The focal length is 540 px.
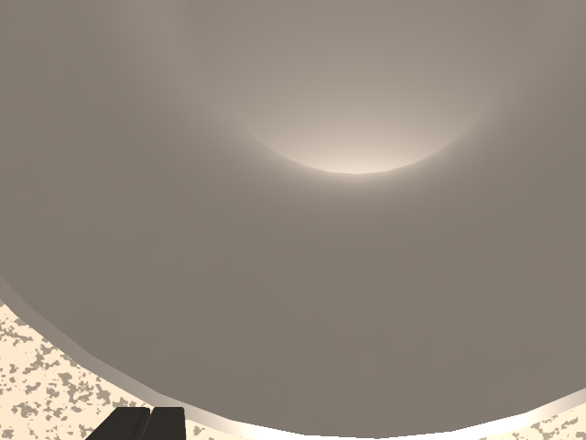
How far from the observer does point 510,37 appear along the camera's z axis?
0.375ft

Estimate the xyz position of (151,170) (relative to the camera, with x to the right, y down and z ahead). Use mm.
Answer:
(-30, -10, 114)

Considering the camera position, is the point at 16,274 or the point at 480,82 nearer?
the point at 16,274

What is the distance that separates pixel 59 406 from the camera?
0.14 metres

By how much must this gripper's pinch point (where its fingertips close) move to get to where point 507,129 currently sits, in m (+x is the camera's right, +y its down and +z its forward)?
(0.071, -0.056, 0.030)

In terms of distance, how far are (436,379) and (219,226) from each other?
0.06 metres

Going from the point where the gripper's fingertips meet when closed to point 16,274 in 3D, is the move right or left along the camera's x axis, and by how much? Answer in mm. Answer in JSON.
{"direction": "left", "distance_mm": 25}

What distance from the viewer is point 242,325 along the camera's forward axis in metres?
0.11

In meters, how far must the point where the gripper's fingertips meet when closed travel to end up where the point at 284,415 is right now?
0.03

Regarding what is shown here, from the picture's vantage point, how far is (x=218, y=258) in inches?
4.55

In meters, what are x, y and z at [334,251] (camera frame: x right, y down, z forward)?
(0.009, 0.007, 0.121)

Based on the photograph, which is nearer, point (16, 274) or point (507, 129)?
point (16, 274)

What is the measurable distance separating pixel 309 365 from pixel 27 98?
0.07 meters

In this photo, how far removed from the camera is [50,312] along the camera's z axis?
0.310 feet

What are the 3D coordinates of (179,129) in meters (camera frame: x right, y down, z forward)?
(-0.025, -0.020, 0.117)

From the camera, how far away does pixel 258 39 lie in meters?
0.11

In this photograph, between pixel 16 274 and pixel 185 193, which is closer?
pixel 16 274

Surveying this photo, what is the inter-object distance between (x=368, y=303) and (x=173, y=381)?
44mm

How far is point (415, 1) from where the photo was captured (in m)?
0.11

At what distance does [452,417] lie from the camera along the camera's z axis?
0.10 meters

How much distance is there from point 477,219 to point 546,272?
0.02m

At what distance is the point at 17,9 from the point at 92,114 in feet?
0.07

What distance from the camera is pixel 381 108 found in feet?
0.39
